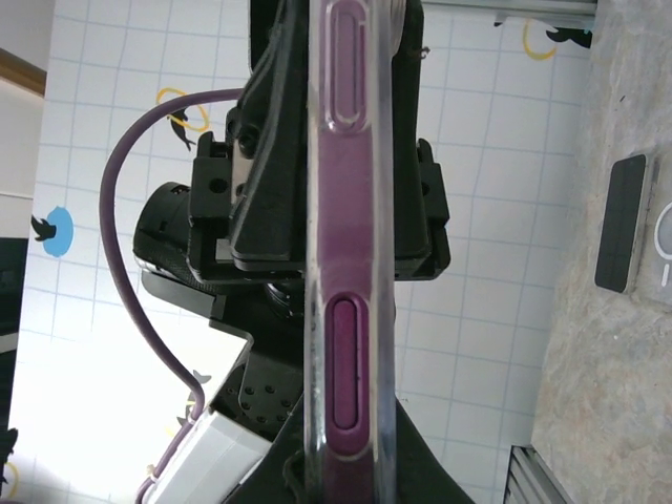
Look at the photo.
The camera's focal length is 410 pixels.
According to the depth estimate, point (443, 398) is 0.697m from the camera.
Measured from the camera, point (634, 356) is 0.402m away.
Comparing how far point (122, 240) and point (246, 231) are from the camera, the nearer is point (246, 231).
